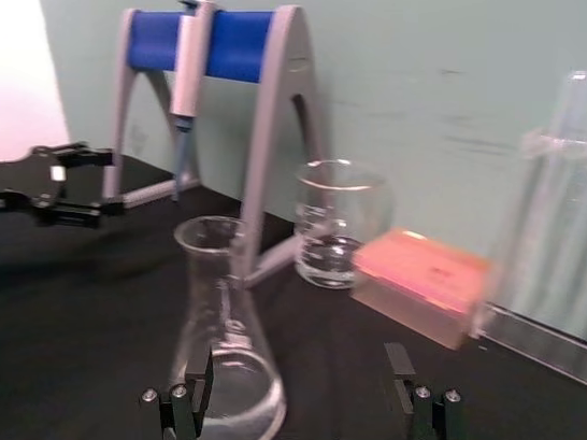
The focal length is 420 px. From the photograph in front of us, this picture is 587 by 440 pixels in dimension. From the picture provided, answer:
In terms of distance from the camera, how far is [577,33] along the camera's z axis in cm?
33.1

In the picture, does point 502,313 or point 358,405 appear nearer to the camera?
point 358,405

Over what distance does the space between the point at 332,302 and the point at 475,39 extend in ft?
0.914

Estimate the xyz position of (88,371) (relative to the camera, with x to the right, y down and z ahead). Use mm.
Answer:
(-166, 123, 334)

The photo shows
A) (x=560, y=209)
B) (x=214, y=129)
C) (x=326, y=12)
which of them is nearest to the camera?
(x=560, y=209)

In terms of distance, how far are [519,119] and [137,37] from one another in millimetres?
462

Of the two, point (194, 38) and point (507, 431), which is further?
point (194, 38)

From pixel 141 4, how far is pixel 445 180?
0.572 m

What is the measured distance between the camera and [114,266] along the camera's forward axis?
481 millimetres

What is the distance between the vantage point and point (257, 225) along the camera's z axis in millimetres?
438

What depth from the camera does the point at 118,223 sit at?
0.580 metres

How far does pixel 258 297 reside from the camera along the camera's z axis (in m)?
0.438

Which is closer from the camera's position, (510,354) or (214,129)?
(510,354)

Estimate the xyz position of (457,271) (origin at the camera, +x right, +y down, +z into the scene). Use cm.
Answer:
(15.2, 4.8, 39.8)

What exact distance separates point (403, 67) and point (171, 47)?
271mm

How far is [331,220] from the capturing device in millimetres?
422

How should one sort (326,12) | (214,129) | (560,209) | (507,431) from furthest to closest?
1. (214,129)
2. (326,12)
3. (560,209)
4. (507,431)

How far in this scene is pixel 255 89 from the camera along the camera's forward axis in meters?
0.580

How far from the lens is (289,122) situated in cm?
54.8

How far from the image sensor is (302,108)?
0.446 meters

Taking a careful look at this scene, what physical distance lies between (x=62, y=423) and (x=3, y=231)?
360mm

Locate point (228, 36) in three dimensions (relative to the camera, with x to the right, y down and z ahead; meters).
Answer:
(-0.068, -0.193, 0.440)

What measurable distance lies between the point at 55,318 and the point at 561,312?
47.7 centimetres
